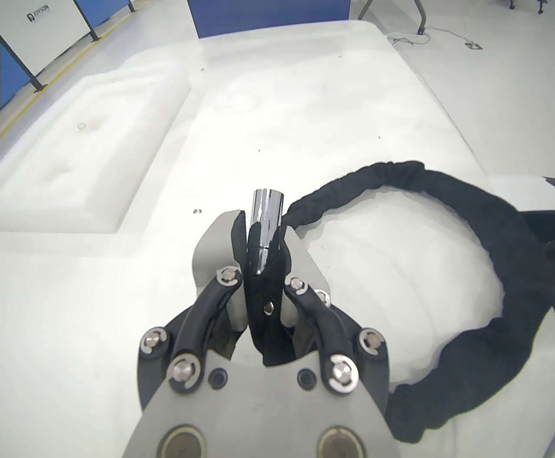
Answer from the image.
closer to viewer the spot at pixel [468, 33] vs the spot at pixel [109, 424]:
spot at pixel [109, 424]
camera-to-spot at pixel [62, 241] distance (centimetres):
21.1
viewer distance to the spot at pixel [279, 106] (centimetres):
28.9
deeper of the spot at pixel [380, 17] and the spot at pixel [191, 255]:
spot at pixel [380, 17]
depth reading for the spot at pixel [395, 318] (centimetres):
13.9
